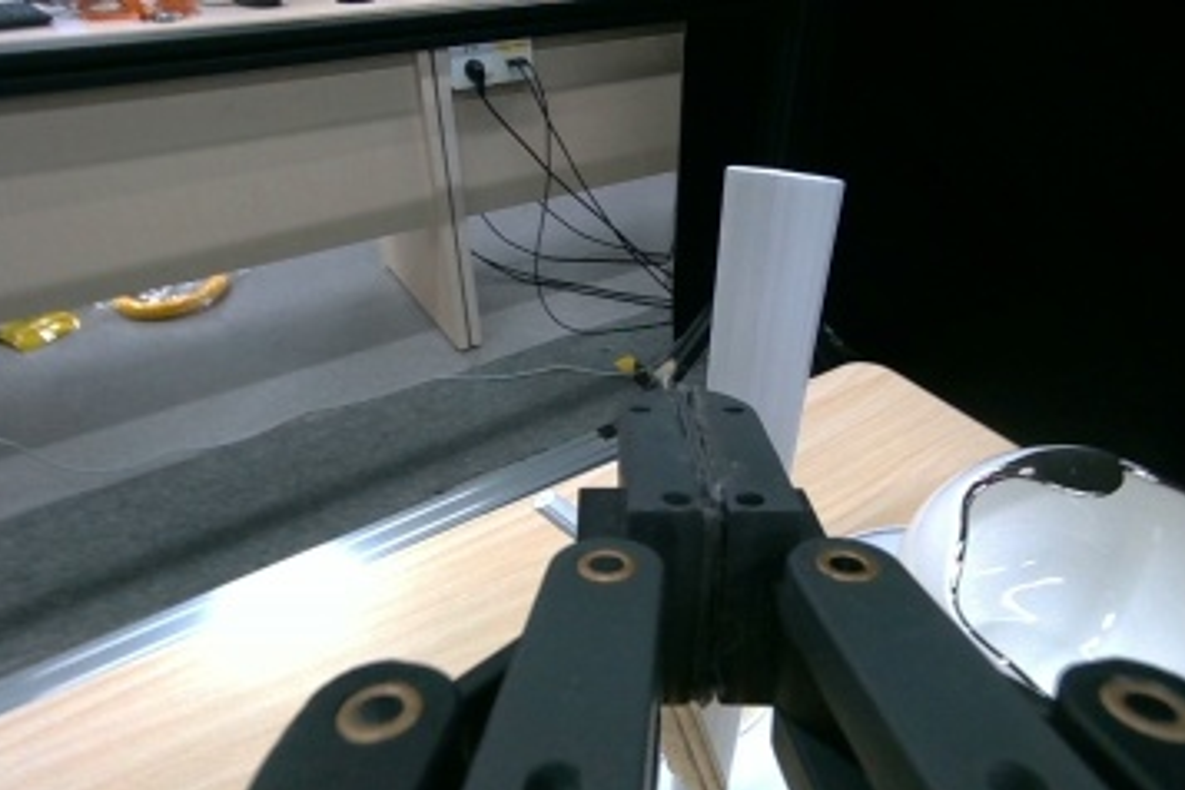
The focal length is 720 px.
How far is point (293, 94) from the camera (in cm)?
126.6
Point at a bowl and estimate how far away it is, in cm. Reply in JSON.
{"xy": [1116, 575], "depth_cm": 30.1}
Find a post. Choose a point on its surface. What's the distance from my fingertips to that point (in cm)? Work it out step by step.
Where the fingertips would meet: pixel (689, 439), depth ~ 11.2 cm
Post: pixel (771, 300), depth ~ 13.4 cm
Ahead = object depth - fingertip depth = 13.4 - 11.2 = 2.2 cm
Right of the fingertips ~ 1.7 cm
Down from the fingertips ~ -2.5 cm
Straight-line distance = sqrt(ahead**2 + right**2 + down**2) = sqrt(2.2**2 + 1.7**2 + (-2.5)**2) = 3.7 cm
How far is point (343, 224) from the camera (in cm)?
142.5
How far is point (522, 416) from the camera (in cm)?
159.0
